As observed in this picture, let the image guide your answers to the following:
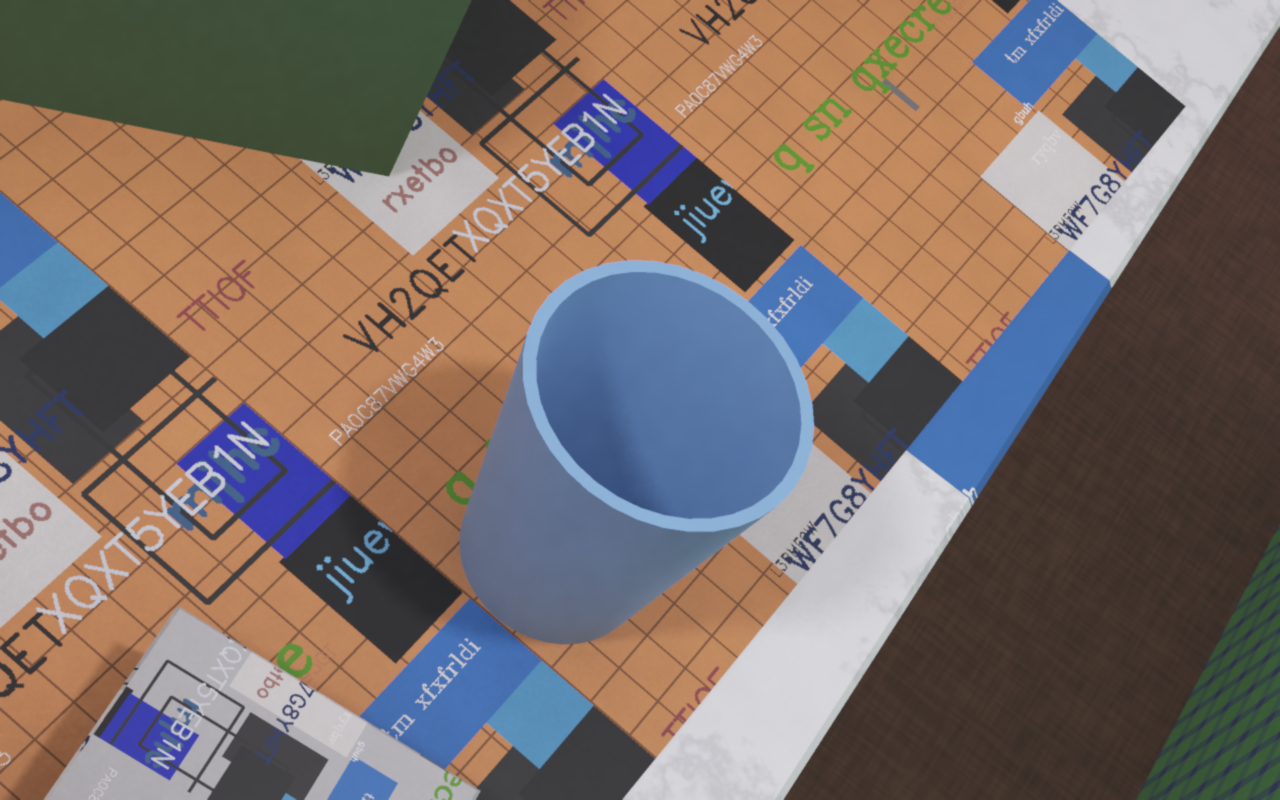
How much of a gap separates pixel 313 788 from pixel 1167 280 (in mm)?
1570

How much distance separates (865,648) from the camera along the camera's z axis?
60.0 centimetres

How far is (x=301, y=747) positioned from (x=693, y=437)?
120 millimetres

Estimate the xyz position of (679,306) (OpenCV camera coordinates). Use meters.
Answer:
(0.009, -0.021, 0.541)

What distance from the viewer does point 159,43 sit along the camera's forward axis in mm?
573

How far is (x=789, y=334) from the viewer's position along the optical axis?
641 millimetres

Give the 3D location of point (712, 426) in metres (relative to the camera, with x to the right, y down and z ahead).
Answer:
(0.017, 0.006, 0.556)

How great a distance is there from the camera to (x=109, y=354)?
0.566m

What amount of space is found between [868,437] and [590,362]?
10.8 cm

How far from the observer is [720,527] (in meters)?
0.504

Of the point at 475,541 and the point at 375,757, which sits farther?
the point at 475,541

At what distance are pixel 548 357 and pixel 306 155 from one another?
0.110 meters

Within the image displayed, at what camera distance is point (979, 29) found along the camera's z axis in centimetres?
72.6

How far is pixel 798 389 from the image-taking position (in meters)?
0.530

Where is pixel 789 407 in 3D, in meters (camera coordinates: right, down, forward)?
(0.033, 0.002, 0.532)

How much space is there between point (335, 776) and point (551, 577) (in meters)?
0.067

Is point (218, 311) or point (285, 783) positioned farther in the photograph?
point (218, 311)

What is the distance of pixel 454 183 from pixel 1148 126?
22.9 centimetres

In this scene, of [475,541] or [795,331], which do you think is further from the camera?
[795,331]

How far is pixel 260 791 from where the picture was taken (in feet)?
1.624

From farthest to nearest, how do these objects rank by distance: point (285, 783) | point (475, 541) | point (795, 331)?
point (795, 331), point (475, 541), point (285, 783)

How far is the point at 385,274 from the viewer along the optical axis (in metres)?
0.605

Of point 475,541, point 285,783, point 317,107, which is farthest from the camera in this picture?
point 317,107
